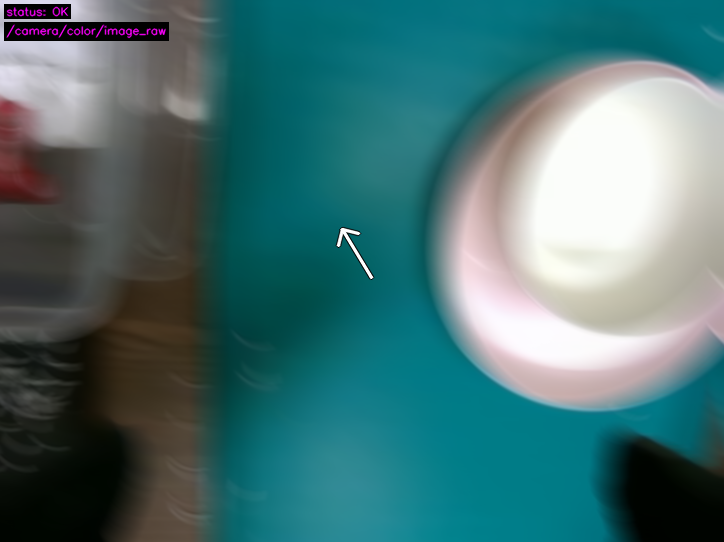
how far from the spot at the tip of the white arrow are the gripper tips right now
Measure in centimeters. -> 17.6
